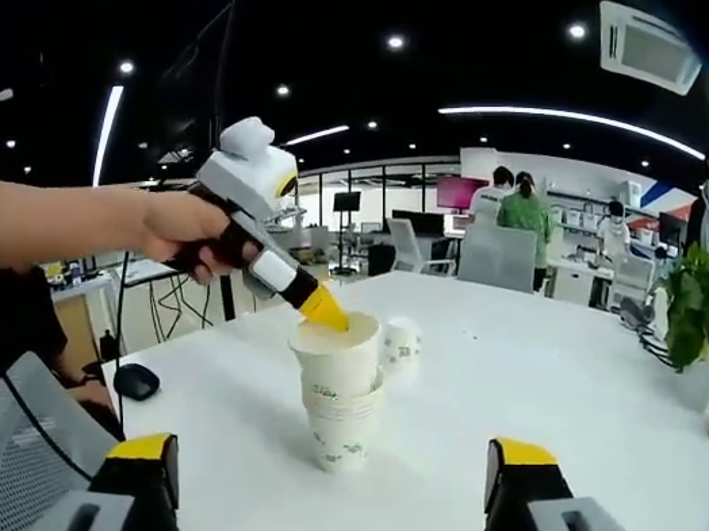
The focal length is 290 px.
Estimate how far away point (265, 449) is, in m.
0.282
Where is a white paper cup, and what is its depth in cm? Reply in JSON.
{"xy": [338, 362], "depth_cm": 19.7}
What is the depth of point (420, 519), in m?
0.187
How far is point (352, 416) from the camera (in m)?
0.214
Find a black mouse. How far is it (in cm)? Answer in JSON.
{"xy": [137, 383], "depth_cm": 35.6}
